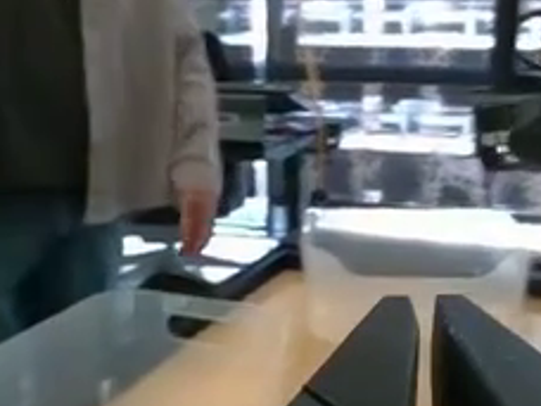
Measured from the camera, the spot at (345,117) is 334 centimeters away.
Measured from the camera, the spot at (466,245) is 65 centimeters away.
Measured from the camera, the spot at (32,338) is 48 centimeters away.
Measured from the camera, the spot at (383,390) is 7 centimeters away.
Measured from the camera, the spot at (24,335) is 47 centimeters away.
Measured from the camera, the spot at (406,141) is 325 centimeters away.
